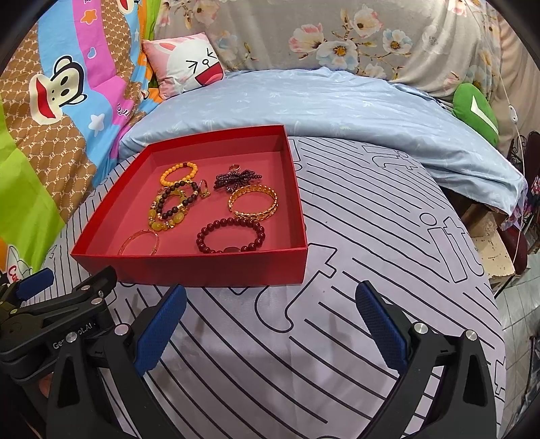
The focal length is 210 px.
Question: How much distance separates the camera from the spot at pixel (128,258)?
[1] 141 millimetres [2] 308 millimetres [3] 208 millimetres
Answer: [1] 141 millimetres

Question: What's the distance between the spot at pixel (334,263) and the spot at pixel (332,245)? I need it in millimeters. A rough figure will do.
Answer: 21 millimetres

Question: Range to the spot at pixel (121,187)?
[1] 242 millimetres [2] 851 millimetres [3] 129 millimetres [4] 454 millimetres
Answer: [1] 242 millimetres

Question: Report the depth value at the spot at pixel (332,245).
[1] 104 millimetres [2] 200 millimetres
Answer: [2] 200 millimetres

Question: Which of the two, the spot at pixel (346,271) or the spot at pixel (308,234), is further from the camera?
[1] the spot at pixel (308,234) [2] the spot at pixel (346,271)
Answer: [1] the spot at pixel (308,234)

